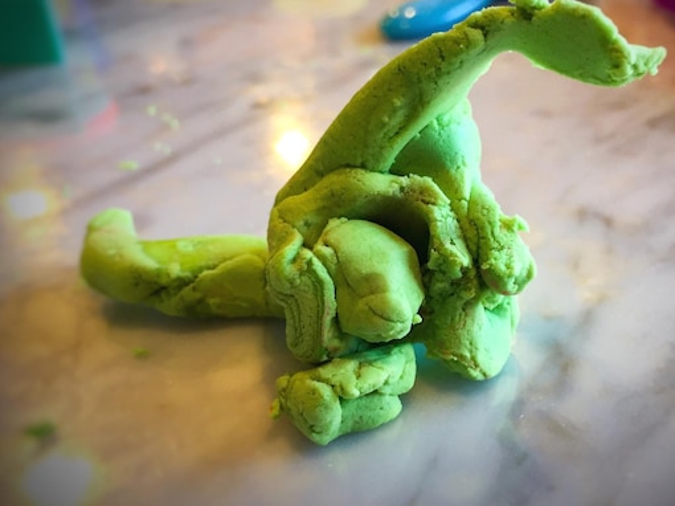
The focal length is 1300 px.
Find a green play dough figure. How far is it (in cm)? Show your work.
Pixel: (383, 224)
Opposite edges: (164, 311), (613, 29)
Span in the image = sqrt((613 - 164)^2 + (311 - 29)^2) = 530 px
Actual span: about 11.7 cm
Depth = focal length * actual span / span in the image = 1300 * 11.7 / 530 = 28.7 cm
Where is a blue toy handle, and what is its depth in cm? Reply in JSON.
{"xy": [441, 9], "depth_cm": 42.8}
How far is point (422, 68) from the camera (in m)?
0.282
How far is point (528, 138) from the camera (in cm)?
37.7
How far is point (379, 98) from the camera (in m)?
0.285
